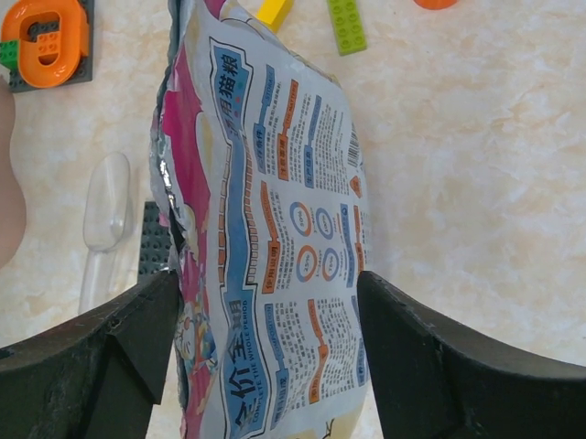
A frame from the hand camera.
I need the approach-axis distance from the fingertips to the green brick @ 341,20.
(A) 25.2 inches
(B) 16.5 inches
B
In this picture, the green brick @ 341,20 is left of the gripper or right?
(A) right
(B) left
A
